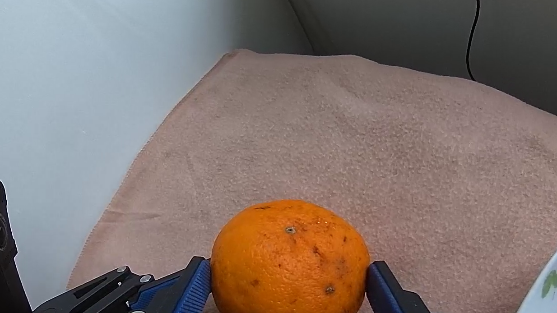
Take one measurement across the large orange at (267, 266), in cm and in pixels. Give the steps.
Real size ≈ 6.6 cm
Opposite edges: (211, 255), (364, 285)
Size in pixels = √((364 − 211)² + (285 − 255)²) = 156 px
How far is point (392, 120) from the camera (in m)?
0.172
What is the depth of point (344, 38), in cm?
36.4
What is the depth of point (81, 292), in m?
0.130
